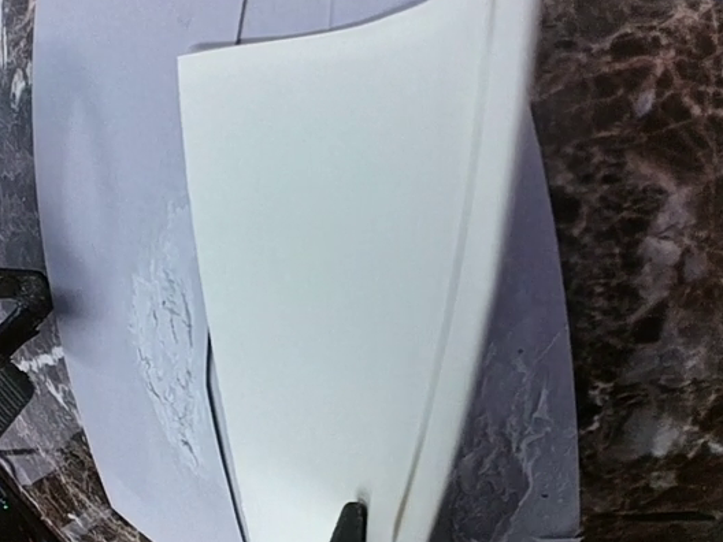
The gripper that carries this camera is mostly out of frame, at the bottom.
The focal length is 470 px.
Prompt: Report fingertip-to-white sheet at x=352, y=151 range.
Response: ~76 mm

